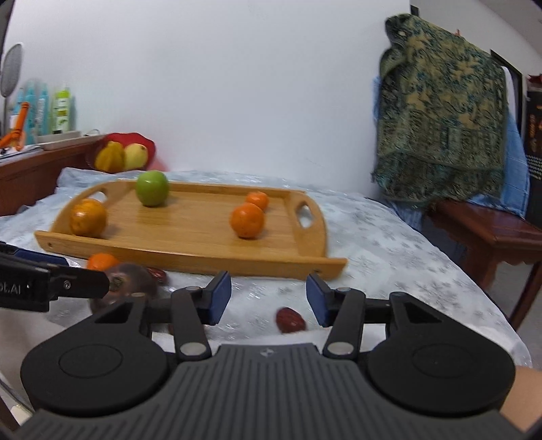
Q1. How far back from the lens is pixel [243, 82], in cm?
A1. 70.9 cm

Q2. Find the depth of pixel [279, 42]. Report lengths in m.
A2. 0.662 m

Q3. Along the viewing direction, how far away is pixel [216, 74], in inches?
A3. 27.5 in

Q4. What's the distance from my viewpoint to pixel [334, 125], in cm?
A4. 75.7 cm

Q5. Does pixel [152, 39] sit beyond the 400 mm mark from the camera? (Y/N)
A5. Y

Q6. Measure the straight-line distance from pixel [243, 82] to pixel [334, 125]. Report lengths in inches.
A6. 12.8 in

